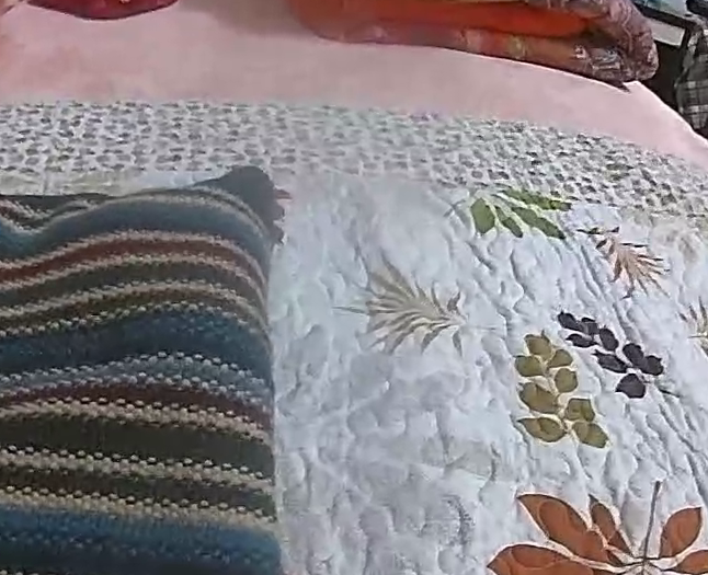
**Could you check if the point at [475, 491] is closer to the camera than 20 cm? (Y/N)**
N.

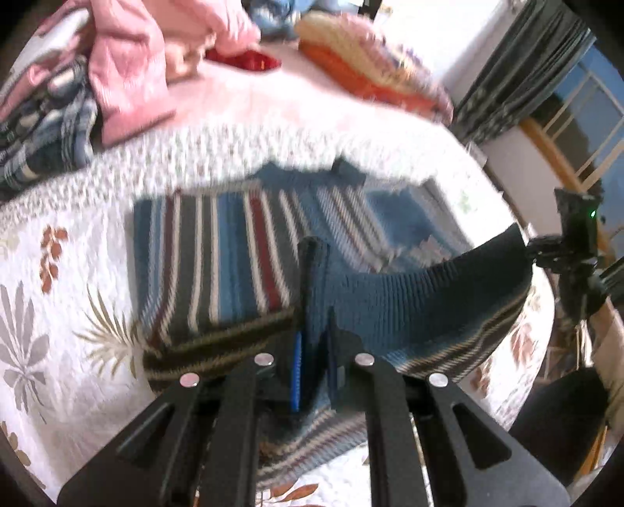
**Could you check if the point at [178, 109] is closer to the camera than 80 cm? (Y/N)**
Y.

